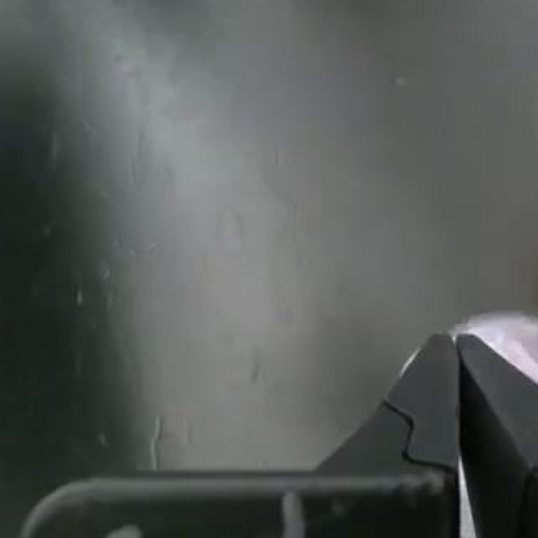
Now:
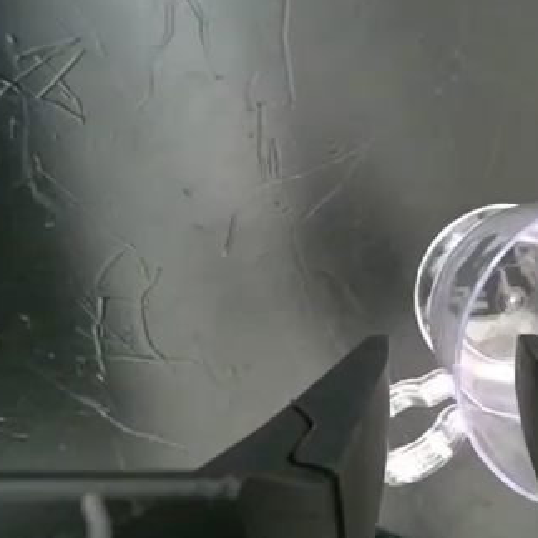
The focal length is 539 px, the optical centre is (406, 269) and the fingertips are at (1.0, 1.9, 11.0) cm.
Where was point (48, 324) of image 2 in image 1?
[119, 442]
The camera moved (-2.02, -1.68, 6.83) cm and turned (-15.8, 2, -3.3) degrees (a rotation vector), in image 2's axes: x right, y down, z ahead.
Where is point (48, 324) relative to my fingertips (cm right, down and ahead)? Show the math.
Same point in image 1: (119, 442)
Lens distortion: small
With the camera's turn undone = (119, 442) rotated by (15.8, -2, 3.3) degrees = (103, 273)
Disparity in x = 103 − 48 = 55 px
Pixels from centre = 103 − 406 = -303 px
Depth = (focal length × move right − pixels from centre × move ahead) / disparity = (539 × (-2.02) − (-303) × 6.83) / 55 = (-1088.78 − (-2069.49)) / 55 = 980.71 / 55 = 17.8 cm
Right of the camera = (x − centre x) × depth / focal length = (48 − 406) × 17.8 / 539 = -11.8 cm
Down from the camera = (y − centre y) × depth / focal length = (324 − 269) × 17.8 / 539 = 1.8 cm
Offset = (right, down, depth) − fingertips = (-11.8, 1.8, 17.8) − (1.0, 1.9, 11.0) = (-12.8, -0.1, 6.8) cm
Between the fingers? no
